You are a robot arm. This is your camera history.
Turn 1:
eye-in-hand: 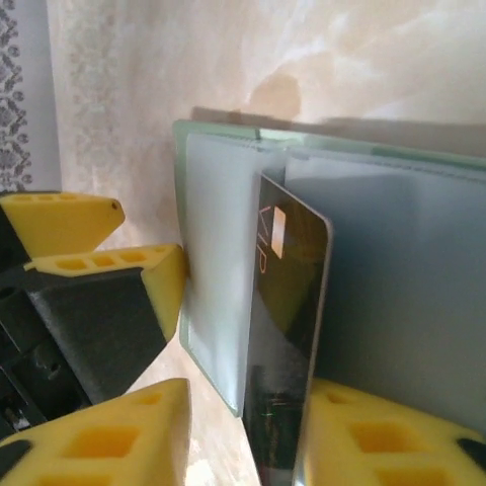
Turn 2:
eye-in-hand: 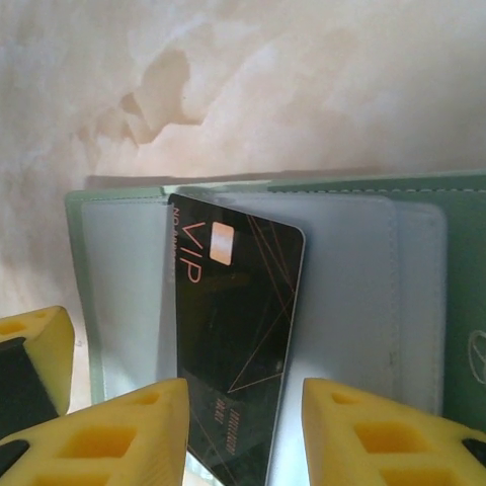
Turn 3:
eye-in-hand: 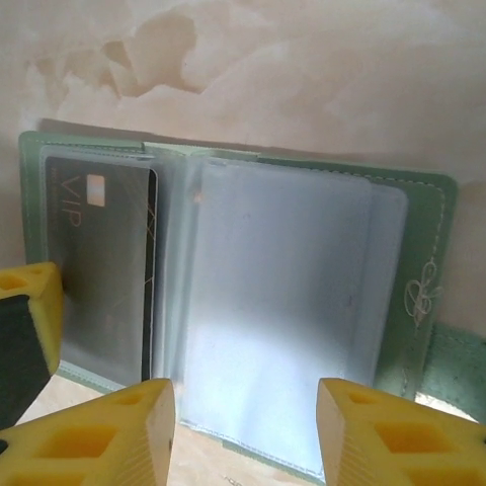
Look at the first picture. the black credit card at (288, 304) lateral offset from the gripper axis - 1.1 cm right
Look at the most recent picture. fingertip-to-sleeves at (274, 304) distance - 4.4 cm
